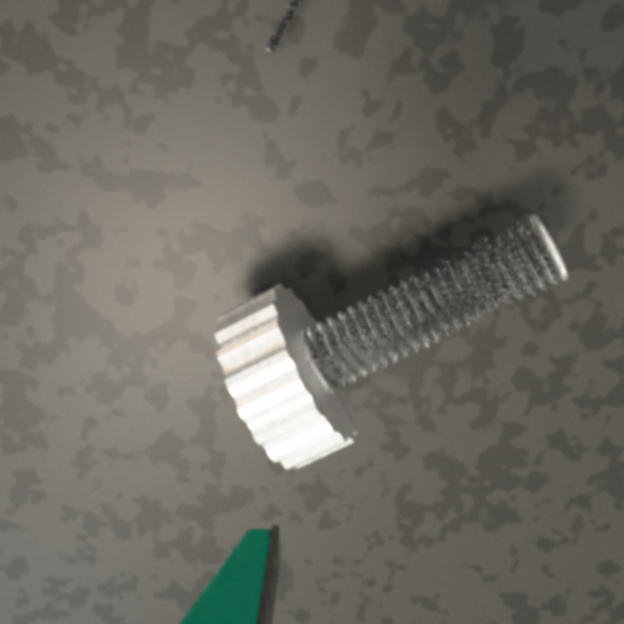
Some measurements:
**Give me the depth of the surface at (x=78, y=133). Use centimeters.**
22.0 centimeters

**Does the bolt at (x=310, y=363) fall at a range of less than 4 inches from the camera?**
no

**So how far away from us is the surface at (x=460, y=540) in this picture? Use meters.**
0.261 meters

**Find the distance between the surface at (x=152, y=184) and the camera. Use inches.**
8.8 inches

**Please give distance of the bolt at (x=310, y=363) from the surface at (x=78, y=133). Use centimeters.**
9.4 centimeters

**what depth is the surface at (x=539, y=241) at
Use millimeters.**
194 millimeters

